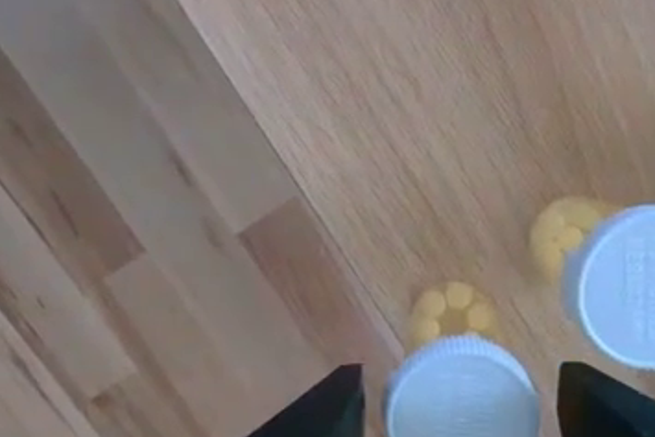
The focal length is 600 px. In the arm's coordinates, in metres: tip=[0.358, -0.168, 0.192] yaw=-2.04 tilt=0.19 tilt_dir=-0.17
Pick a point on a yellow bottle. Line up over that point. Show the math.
Yellow bottle: at (460, 413)
Spot straight below the gripper: (472, 387)
Error right in the picture ≈ -0.002 m
Error up in the picture ≈ -0.001 m
Picture right, in the arm's axes = (cos(yaw), sin(yaw)) = (cos(-2.04), sin(-2.04)) = (-0.452, -0.892)
Picture up, in the arm's axes = (-sin(yaw), cos(yaw)) = (0.892, -0.452)
Move = error right * picture right + error up * picture up = -0.002 * (-0.452, -0.892) + (-0.001) * (0.892, -0.452) = (0.000, 0.002) m
Goal = tip + move = (0.358, -0.168) + (0.000, 0.002) = (0.358, -0.166) m
Length of the move = sqrt(0.000^2 + 0.002^2) = 0.002 m
Lined up already (within 0.02 m)? 0.002 < 0.02, so yes
